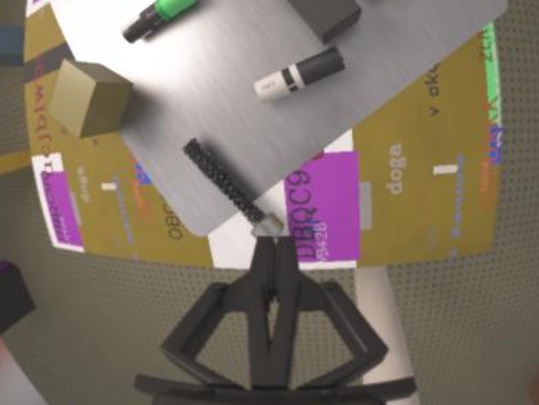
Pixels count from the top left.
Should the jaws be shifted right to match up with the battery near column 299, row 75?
yes
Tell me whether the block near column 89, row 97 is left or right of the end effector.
left
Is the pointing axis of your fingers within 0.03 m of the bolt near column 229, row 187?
no
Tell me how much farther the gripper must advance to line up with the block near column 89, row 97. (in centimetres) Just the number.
8.9
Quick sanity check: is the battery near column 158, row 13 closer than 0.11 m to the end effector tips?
no
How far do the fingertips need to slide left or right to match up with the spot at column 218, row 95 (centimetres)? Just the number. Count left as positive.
+5.1
